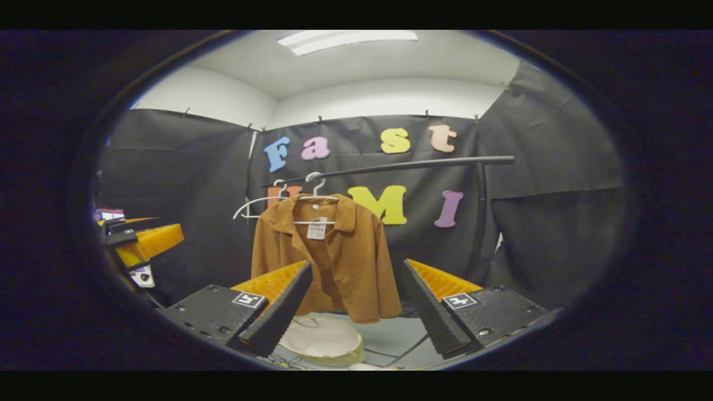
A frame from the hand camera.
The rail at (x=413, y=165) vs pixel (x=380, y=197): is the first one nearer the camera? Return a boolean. true
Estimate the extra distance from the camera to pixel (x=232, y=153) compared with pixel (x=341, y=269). about 0.39 m
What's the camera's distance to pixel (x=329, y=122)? about 1.04 m
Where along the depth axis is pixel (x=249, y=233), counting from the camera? about 1.03 m
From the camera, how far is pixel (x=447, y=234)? about 0.92 m
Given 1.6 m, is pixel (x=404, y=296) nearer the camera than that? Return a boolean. true
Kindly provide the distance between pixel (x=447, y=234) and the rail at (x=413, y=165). about 0.82 m
